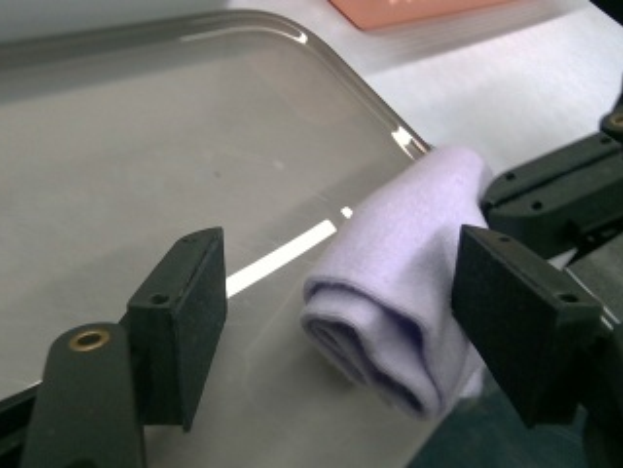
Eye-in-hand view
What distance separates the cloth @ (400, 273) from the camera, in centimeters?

The depth is 9.2 centimeters.

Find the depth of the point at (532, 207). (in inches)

Somewhere near 4.7 inches.

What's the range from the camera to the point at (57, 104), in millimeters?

The depth is 135 millimeters.

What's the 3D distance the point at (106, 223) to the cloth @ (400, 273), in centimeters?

I'd say 8.4 centimeters.

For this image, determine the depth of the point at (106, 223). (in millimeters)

I'd estimate 120 millimeters.

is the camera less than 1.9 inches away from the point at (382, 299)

no

